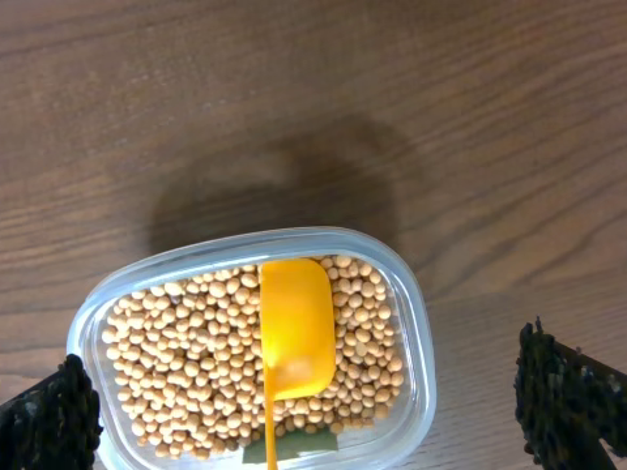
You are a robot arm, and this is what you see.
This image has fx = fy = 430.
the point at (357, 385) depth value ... 211 millimetres
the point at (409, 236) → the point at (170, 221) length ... 142 millimetres
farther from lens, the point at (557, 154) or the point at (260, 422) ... the point at (557, 154)
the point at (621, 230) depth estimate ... 260 millimetres
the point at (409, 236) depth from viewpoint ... 255 millimetres
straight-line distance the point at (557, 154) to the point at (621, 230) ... 62 millimetres
